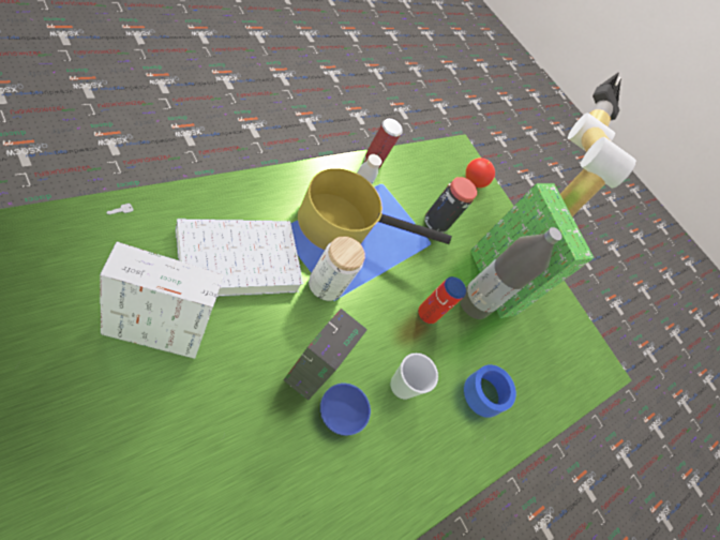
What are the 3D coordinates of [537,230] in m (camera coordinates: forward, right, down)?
(1.173, 0.392, -0.087)

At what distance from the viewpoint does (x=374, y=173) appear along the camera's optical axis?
1.242m

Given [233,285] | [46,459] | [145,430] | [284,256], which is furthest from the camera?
[284,256]

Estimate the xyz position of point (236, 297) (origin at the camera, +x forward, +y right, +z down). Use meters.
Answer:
(1.090, -0.240, 0.053)

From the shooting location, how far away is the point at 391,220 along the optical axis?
1.206m

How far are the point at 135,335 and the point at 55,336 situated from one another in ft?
0.400

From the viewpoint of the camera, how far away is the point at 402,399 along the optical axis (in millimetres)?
1106

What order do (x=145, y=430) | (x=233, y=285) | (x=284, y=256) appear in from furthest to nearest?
(x=284, y=256) → (x=233, y=285) → (x=145, y=430)

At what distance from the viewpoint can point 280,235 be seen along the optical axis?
115.6 centimetres

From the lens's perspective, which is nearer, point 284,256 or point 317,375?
point 317,375

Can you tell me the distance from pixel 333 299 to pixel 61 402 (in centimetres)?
50.7

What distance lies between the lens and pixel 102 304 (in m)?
0.876

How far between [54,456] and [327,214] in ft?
2.277

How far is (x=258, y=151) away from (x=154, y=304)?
1609 millimetres

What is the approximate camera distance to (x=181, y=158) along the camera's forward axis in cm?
219.9

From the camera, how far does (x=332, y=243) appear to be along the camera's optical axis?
3.486 ft

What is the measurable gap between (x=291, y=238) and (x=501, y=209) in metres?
0.659

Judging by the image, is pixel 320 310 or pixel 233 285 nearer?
pixel 233 285

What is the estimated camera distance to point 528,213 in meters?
1.191

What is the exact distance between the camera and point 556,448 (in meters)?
2.146

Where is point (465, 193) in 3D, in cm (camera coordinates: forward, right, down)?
(126.5, 25.0, -18.1)

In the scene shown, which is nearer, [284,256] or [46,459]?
[46,459]

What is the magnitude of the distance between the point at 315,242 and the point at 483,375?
475 millimetres
